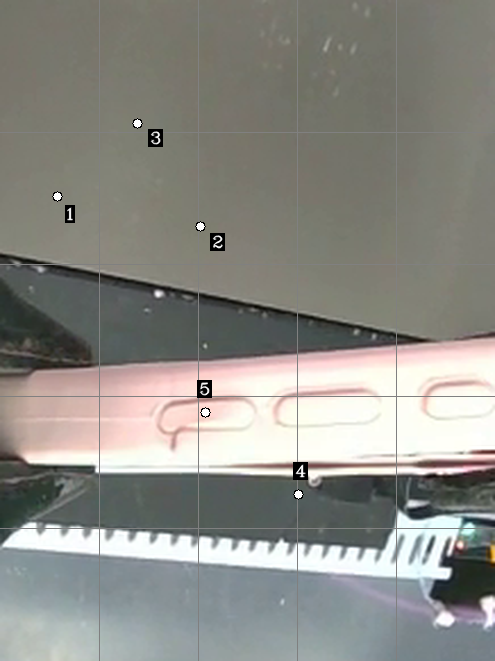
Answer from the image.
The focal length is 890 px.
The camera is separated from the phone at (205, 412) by 0.102 meters.
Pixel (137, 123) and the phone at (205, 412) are 0.285 meters apart.
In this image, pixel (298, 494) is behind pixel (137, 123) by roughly 0.072 meters.
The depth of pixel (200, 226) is 0.391 meters.
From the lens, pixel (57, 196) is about 0.364 meters away.
